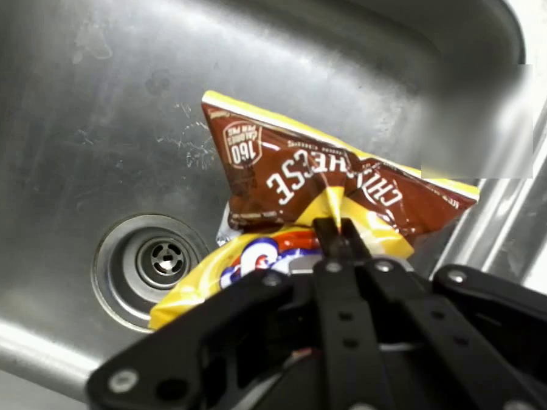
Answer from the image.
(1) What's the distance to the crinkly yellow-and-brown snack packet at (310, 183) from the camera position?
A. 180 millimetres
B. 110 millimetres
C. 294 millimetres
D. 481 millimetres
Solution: A
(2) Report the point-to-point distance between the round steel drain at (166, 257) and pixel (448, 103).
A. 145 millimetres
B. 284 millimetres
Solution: B
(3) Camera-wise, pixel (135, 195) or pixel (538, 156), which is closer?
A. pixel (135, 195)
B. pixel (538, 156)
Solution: B
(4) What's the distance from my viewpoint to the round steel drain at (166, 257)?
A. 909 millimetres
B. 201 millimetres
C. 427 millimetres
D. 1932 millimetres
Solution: C
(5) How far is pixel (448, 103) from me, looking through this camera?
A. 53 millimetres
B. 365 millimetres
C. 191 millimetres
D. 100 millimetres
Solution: B
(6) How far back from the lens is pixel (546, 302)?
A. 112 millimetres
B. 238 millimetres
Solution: A
